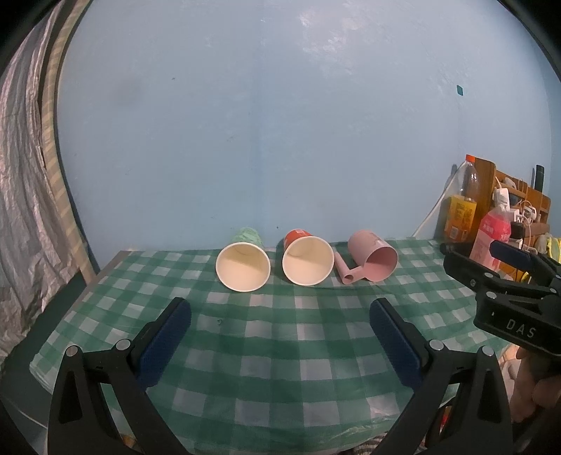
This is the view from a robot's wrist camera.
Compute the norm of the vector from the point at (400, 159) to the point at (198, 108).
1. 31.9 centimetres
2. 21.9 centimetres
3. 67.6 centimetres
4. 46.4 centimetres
4
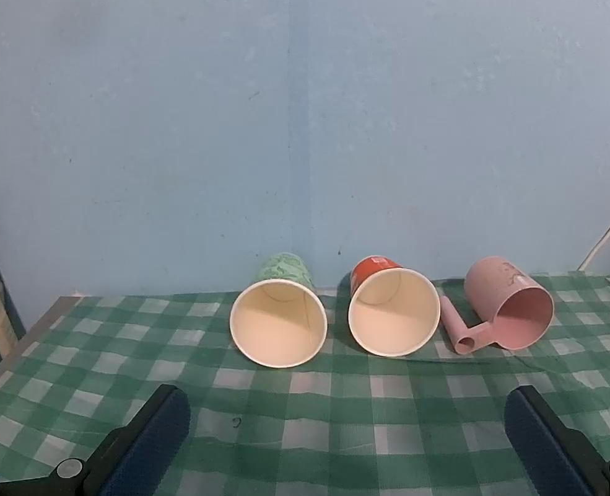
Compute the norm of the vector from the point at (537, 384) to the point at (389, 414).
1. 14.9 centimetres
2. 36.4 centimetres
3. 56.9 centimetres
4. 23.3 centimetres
1
